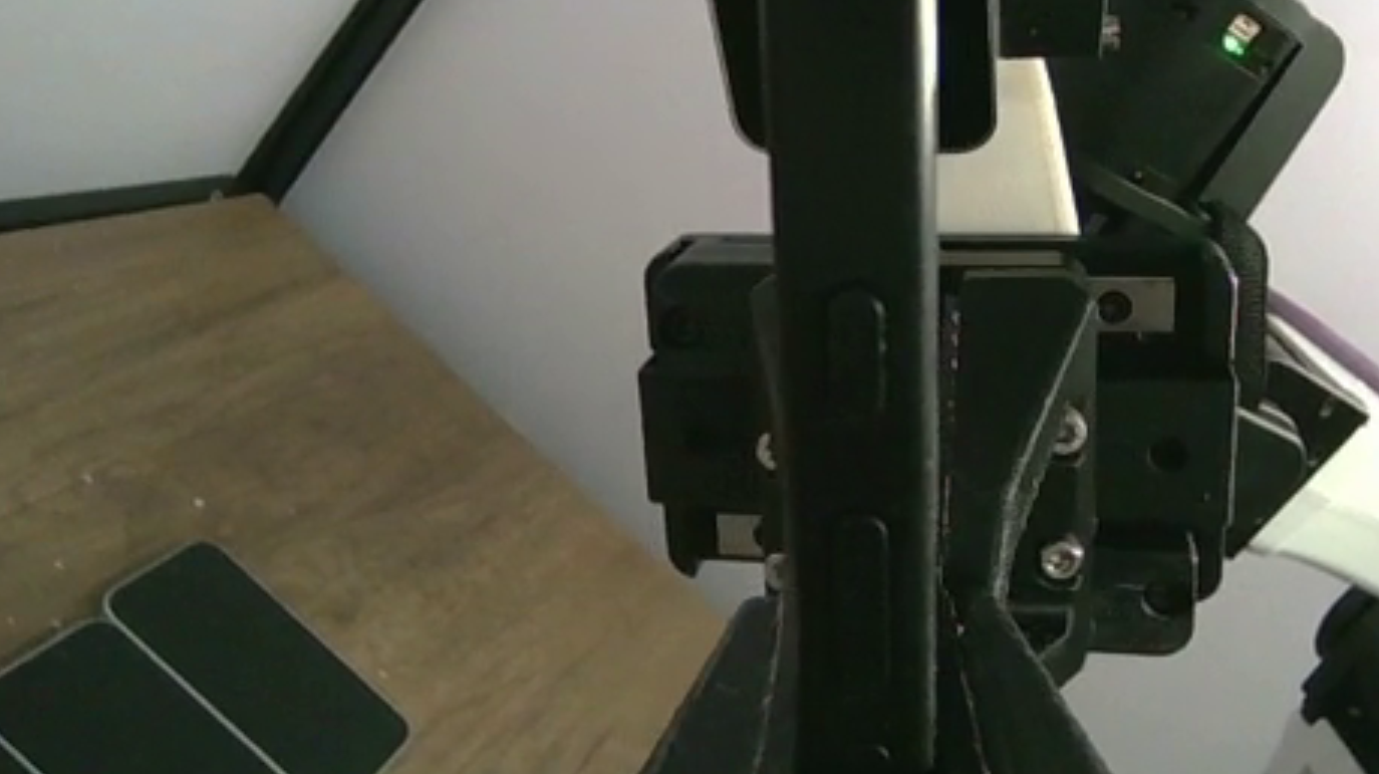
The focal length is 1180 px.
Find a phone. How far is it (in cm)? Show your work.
Position in the image: (203, 618)
Edges: (151, 570), (378, 773)
Size in pixels = √((378 - 151)² + (773 - 570)²) = 305 px
Actual size ≈ 14.5 cm
Depth = focal length × actual size / size in pixels = 1180 × 14.5 / 305 = 56.1 cm
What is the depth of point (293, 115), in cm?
91.4
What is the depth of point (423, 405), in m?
0.81
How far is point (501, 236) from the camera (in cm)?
91.8
